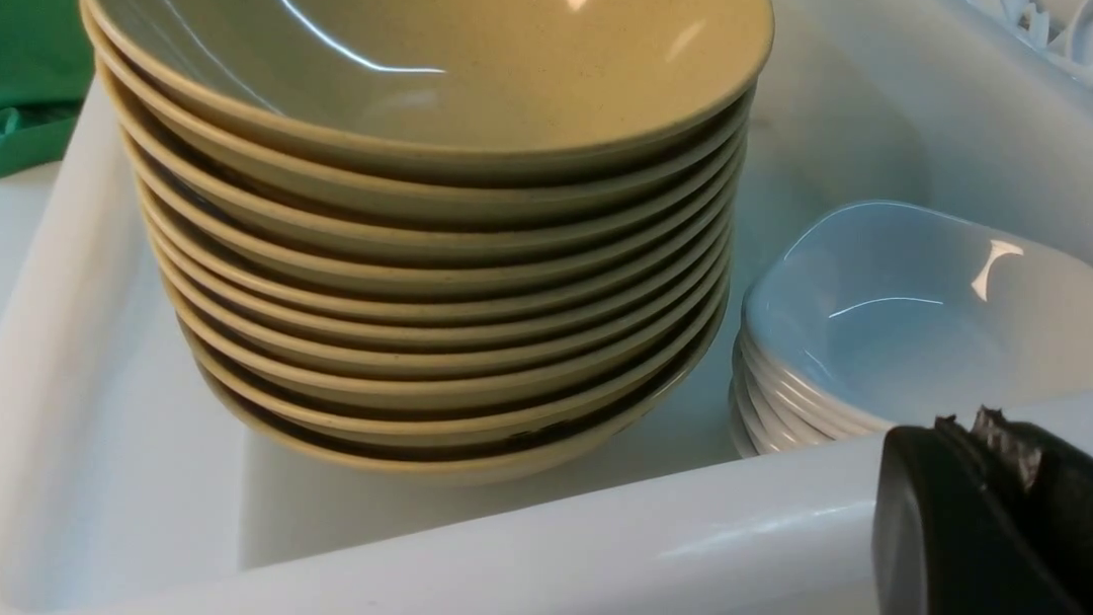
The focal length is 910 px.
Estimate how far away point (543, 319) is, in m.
0.27
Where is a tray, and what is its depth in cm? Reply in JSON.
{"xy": [141, 512], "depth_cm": 36.5}
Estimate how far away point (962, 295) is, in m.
0.37
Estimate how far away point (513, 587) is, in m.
0.20
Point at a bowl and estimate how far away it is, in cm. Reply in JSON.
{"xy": [420, 33], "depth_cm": 37.1}
